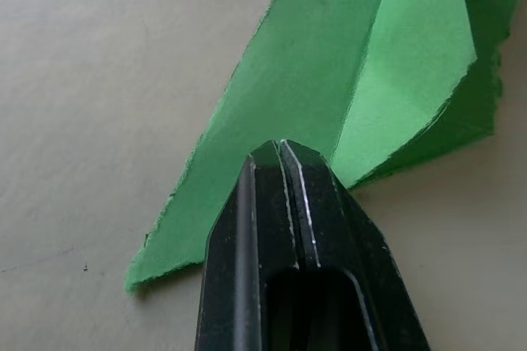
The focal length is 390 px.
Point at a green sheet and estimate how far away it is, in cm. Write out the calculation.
Pixel: (368, 65)
Edge pixels: (239, 62), (423, 159)
Apparent size = √((423 − 239)² + (159 − 62)²) = 208 px
Actual size ≈ 5.8 cm
Distance from the camera = focal length × actual size / apparent size = 390 × 5.8 / 208 = 10.9 cm
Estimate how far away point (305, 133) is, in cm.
10.8
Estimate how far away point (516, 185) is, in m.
0.093
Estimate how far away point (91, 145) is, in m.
0.106
